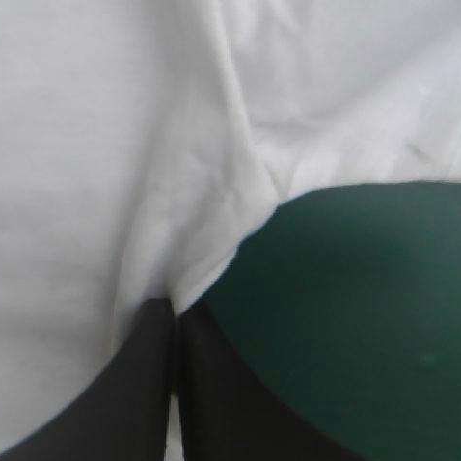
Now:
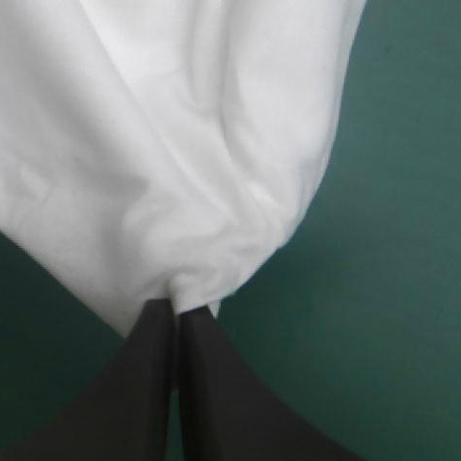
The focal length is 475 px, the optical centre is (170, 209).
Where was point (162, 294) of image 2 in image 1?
moved
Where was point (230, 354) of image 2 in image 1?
on the gripper
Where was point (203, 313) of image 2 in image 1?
on the gripper
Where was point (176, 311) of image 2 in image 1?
on the gripper
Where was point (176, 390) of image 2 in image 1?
on the gripper
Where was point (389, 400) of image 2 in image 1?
out of view
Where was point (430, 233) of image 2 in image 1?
out of view
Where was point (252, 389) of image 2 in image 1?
on the gripper
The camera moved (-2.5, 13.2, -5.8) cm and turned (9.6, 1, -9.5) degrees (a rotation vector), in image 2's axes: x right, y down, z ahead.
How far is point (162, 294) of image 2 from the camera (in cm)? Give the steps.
In image 1: it moved, so can't triangulate
Estimated depth ≈ 13.4 cm
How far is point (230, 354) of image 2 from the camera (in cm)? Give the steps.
In image 1: it moves with the camera, so can't triangulate
Estimated depth ≈ 9.2 cm
